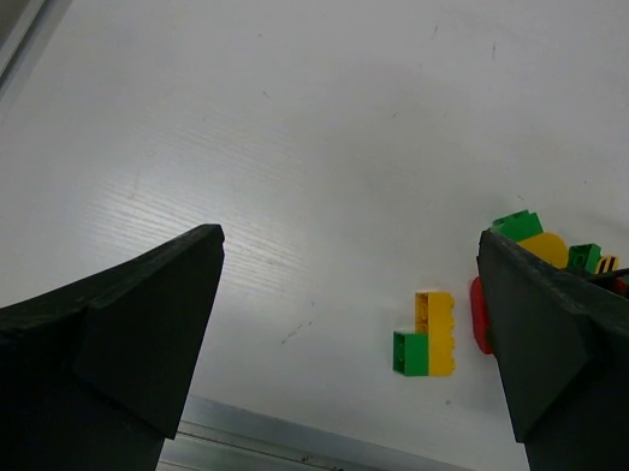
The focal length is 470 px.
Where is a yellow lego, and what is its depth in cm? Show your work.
Position in the image: (434, 321)
Opposite edges: (434, 292), (434, 375)
Span in pixels = 375 - 292 = 83 px
Physical span ≈ 6.2 cm
Distance = focal length · physical span / span in pixels = 470 · 6.2 / 83 = 35.1 cm
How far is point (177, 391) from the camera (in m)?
0.117
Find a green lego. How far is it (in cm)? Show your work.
Position in the image: (410, 345)
Opposite edges: (411, 333), (411, 375)
Span in pixels = 375 - 333 = 42 px
Physical span ≈ 3.1 cm
Distance = focal length · physical span / span in pixels = 470 · 3.1 / 42 = 34.7 cm
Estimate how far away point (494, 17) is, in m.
0.483
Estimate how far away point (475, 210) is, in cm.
43.2
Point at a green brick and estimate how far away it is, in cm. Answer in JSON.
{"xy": [585, 257], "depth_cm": 41.9}
